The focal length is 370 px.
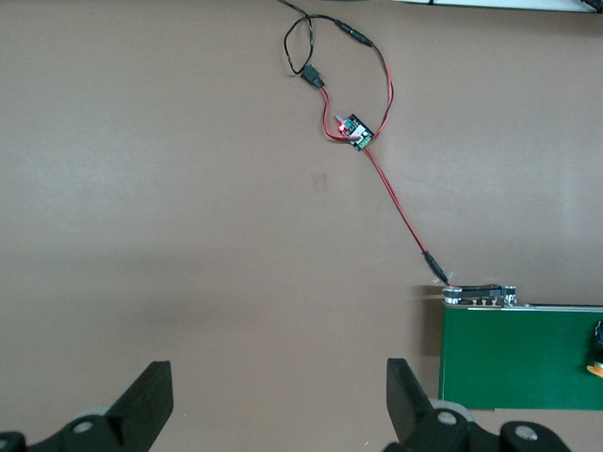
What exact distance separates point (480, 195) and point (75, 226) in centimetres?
64.7

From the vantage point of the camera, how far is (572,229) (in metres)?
0.588

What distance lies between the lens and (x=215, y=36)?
55.8cm

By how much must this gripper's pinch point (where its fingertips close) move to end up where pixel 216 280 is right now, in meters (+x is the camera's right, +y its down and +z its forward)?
(-0.131, 0.018, 0.419)

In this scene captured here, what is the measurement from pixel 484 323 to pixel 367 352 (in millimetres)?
184

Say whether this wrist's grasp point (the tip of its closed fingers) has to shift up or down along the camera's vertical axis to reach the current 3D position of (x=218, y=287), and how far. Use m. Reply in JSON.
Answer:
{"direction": "down", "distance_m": 0.030}

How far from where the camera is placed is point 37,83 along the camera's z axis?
558 mm

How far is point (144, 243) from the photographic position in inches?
22.74

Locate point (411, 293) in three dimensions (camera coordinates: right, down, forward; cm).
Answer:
(17.3, 10.2, 59.1)

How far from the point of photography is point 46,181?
0.568 meters

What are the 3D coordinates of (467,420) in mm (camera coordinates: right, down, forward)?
(47, 55, 105)

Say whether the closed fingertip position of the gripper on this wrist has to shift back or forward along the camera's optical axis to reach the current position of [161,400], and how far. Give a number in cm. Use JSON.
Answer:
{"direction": "back", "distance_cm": 2.5}

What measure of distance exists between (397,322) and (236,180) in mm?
346

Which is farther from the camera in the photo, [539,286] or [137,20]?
[539,286]

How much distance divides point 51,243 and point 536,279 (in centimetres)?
78.4

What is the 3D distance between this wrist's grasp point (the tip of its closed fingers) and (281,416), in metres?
0.502

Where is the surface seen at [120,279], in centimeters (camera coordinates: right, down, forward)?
(-29.5, 7.8, 58.0)

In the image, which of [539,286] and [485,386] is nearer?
[485,386]

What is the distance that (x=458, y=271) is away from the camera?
1.934 ft

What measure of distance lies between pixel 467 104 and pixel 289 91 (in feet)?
0.920

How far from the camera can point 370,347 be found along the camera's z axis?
596mm

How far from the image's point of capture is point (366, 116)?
56.9cm

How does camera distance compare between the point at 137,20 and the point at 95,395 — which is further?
the point at 95,395

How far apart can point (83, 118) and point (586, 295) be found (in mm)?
857

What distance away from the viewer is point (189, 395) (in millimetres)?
595
